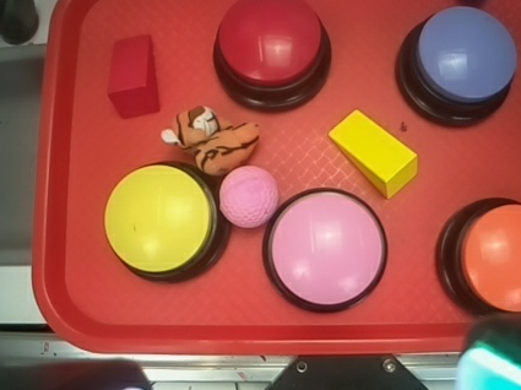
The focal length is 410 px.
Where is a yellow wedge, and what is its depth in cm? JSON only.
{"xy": [374, 152], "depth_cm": 28.5}
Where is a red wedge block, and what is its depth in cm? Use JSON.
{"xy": [134, 75], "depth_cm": 28.1}
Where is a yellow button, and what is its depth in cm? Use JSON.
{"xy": [159, 222], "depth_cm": 25.7}
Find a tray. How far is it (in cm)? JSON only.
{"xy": [75, 294], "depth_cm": 28.3}
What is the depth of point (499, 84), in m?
0.275
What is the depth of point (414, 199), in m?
0.298
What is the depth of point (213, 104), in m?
0.299
